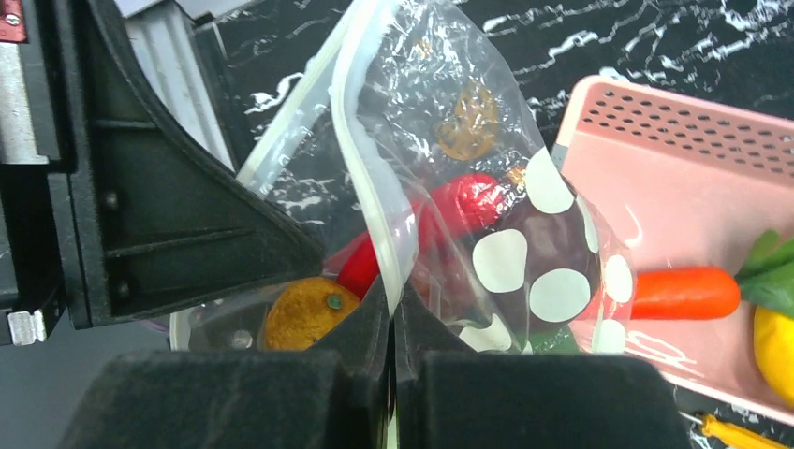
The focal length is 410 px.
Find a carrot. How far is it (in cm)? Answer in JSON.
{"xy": [682, 294], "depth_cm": 32.3}
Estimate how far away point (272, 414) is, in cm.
3.0
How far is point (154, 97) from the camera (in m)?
0.119
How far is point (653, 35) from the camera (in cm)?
40.3
